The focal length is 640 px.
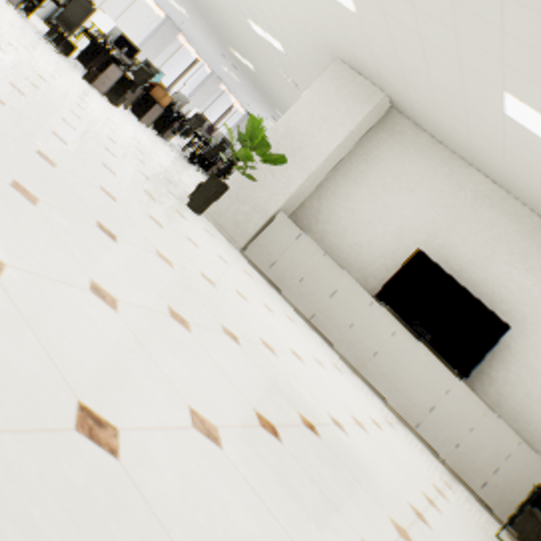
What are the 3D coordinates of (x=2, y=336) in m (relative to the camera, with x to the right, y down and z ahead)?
(-0.77, 0.17, 1.96)

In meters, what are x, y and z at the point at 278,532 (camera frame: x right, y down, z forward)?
(0.03, 0.88, 2.45)

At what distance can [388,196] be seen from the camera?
875 cm

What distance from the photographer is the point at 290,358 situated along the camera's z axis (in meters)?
5.37

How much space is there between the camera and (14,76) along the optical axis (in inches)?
232

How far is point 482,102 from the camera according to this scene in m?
6.22

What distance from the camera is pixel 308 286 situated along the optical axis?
8.33 meters

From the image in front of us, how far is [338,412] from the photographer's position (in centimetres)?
513

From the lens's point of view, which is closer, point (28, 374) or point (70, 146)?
point (28, 374)

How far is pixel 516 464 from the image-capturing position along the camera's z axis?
23.6 feet

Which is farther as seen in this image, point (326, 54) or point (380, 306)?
point (326, 54)

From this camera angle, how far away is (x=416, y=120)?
862cm

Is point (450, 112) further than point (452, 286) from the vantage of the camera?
No

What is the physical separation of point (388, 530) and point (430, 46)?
4361 mm

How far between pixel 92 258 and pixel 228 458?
1.24 meters

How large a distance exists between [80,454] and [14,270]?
2.83 ft

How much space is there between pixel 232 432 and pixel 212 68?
2365 cm

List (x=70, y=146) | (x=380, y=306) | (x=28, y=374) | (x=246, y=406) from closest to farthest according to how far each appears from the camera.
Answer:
(x=28, y=374) → (x=246, y=406) → (x=70, y=146) → (x=380, y=306)

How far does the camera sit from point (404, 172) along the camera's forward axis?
874cm

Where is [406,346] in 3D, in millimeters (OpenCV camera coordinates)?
(1616, 827, 7794)

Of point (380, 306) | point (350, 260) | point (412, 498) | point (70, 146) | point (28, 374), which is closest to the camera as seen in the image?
point (28, 374)

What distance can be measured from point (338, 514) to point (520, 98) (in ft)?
13.1

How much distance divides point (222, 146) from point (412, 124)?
342 inches
